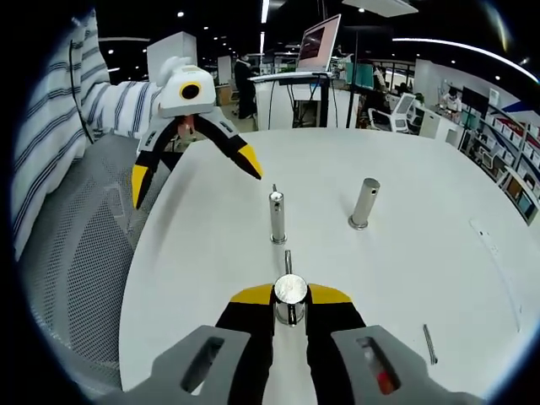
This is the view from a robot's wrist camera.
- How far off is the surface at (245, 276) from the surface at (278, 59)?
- ~215.5 inches
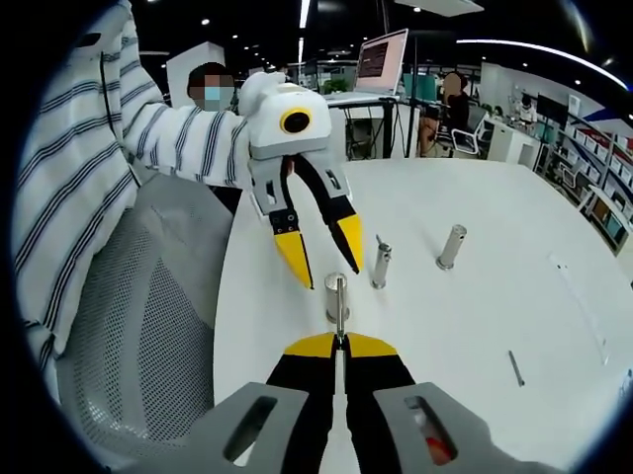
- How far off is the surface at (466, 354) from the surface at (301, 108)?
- ~11.2 inches
